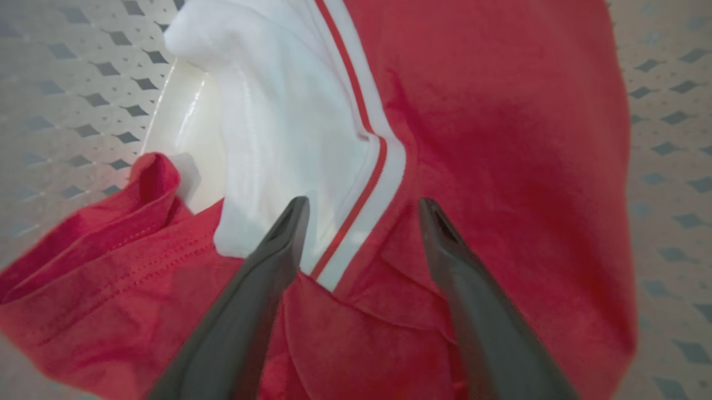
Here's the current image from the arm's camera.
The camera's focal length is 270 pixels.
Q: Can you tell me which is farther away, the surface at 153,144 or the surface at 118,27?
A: the surface at 153,144
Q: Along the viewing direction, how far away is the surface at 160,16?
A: 9.4 cm
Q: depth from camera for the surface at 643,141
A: 11.4 cm
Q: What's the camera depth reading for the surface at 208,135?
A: 12.9 cm
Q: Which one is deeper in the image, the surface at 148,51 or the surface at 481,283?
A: the surface at 148,51
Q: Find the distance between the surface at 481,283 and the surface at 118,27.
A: 13.3 cm
